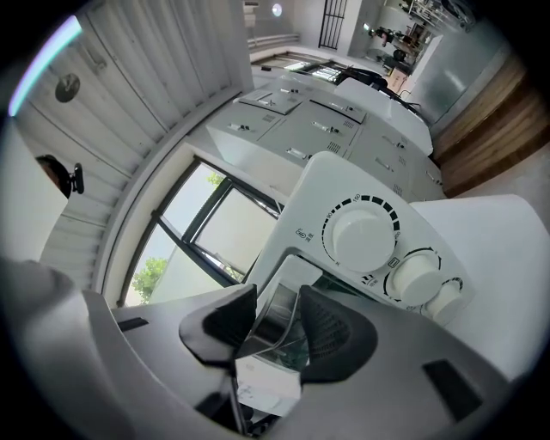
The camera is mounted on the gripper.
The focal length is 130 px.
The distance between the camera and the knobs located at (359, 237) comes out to 0.08 m.
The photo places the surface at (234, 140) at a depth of 0.72 m.
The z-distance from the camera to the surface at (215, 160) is 1.25 m.
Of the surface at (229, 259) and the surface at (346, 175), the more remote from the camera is the surface at (229, 259).
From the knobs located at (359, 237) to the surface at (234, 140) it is 0.90 m.
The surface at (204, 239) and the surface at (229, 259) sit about 0.37 m from each other.
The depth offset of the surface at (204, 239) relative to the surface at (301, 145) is 0.71 m.
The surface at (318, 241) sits 0.10 m from the camera.
